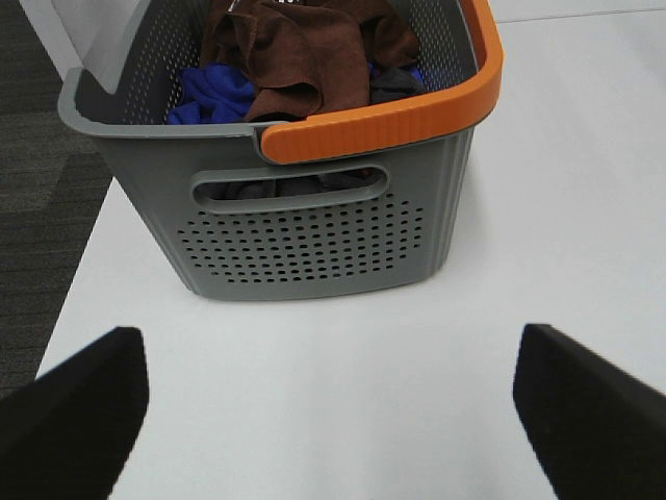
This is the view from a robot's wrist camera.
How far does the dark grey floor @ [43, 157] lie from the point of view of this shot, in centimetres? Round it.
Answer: Depth: 174 centimetres.
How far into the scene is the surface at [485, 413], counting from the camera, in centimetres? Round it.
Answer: It's 36 centimetres away.
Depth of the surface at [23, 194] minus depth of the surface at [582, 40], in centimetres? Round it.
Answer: About 98 centimetres.
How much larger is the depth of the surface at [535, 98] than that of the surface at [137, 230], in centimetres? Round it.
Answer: Something like 8 centimetres.
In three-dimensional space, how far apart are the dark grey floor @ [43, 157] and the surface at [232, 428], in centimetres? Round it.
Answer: They're about 168 centimetres apart.
